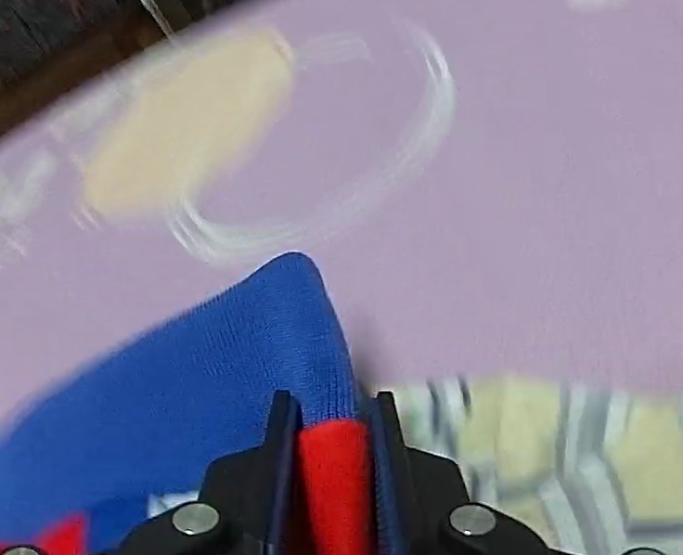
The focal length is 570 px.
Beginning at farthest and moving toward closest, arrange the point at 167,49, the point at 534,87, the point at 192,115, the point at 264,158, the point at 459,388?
1. the point at 167,49
2. the point at 192,115
3. the point at 264,158
4. the point at 534,87
5. the point at 459,388

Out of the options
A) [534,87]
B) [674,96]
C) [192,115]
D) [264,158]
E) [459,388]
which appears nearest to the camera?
[459,388]

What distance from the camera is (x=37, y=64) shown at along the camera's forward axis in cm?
116.7

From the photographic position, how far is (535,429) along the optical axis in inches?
5.02

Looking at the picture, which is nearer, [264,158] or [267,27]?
[264,158]

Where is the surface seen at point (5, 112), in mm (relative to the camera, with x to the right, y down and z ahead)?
(-769, -377, 1106)

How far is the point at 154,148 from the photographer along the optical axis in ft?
1.08

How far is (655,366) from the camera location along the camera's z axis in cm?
13.4

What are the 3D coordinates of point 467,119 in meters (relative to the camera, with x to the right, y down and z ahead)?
(0.052, -0.065, 0.225)

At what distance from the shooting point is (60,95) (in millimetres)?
1062

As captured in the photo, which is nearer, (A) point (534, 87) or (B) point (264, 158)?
(A) point (534, 87)

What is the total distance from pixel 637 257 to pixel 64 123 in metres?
0.45

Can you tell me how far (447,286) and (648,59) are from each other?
0.440 feet

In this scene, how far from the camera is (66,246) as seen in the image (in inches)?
12.22

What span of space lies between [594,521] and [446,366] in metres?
0.07

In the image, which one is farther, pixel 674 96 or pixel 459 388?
pixel 674 96

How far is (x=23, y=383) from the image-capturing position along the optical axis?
0.821 feet

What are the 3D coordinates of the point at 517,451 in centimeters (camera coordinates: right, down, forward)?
(4.2, 4.1, 12.6)

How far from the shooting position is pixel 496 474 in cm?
12.5

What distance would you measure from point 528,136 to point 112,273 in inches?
8.02

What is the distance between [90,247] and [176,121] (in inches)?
3.82

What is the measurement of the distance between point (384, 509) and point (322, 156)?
19.1 cm

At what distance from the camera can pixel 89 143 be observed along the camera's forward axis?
1.246ft
